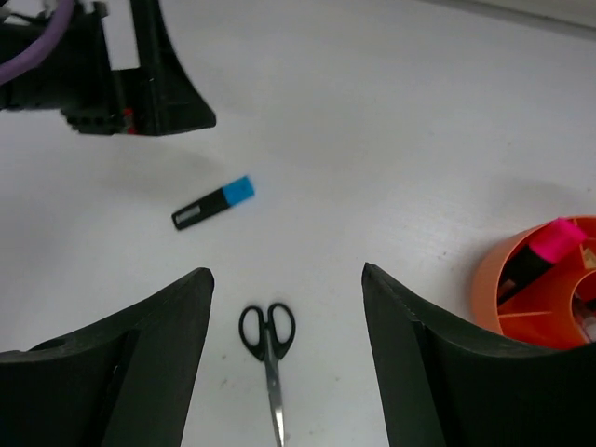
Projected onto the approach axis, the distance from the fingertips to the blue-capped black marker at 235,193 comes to 22.5 cm.
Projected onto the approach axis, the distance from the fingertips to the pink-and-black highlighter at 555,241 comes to 9.9 cm.
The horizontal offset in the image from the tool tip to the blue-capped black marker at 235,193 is 6.9 cm left.
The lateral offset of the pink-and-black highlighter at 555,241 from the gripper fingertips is 21.5 cm right.
